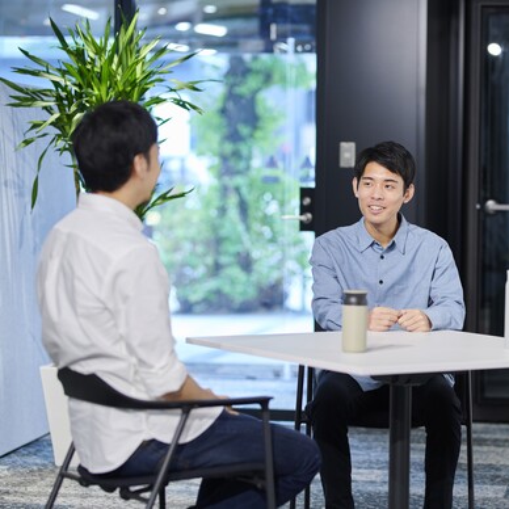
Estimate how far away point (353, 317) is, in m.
4.897
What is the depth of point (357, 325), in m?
4.897
